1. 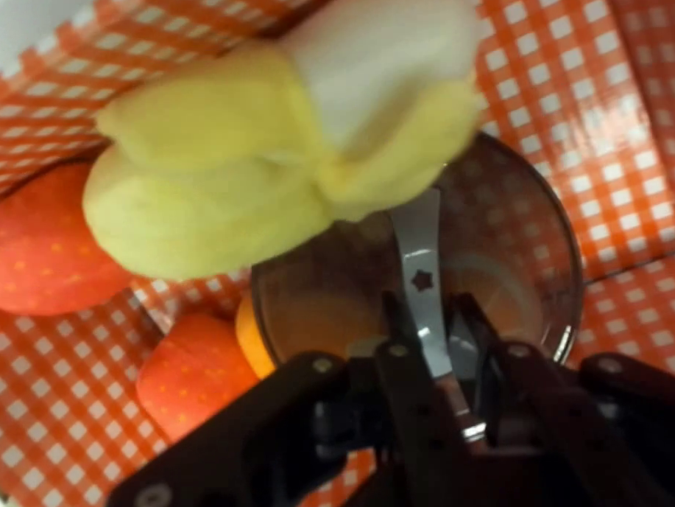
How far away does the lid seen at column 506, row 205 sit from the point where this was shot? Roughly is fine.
about 18 centimetres

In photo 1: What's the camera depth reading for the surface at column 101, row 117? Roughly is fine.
about 15 centimetres

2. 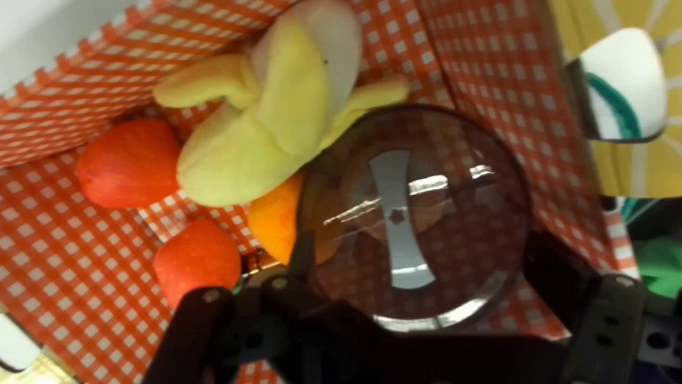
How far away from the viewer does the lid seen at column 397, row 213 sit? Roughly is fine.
about 17 centimetres

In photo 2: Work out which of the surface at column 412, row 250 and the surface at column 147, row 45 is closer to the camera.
the surface at column 147, row 45

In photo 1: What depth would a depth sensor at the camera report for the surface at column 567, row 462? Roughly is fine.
about 9 centimetres

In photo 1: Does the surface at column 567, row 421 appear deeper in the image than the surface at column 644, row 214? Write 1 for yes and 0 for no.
0

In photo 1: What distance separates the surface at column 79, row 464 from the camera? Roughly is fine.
about 21 centimetres

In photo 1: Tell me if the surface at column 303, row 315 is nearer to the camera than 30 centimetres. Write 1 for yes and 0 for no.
1

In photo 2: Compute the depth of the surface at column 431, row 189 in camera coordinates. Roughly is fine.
about 18 centimetres

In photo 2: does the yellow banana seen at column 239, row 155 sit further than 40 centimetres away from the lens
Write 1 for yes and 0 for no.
0

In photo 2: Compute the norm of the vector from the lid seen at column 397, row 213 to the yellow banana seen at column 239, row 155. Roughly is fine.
about 8 centimetres

